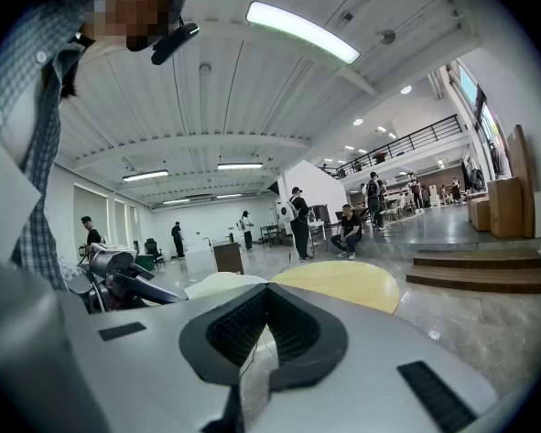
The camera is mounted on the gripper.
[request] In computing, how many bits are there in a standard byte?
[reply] There are eight bits in a standard byte.
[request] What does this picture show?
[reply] It is a wide-angle view from a gripper of a large, bright indoor hall with several people standing about, a person in a checked shirt close by, and a raised level with a railing on the right.
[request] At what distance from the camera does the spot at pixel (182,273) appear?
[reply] The spot at pixel (182,273) sits about 322 centimetres away.
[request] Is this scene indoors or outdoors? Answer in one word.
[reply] Indoors
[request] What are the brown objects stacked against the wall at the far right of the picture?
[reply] They look like cardboard boxes.
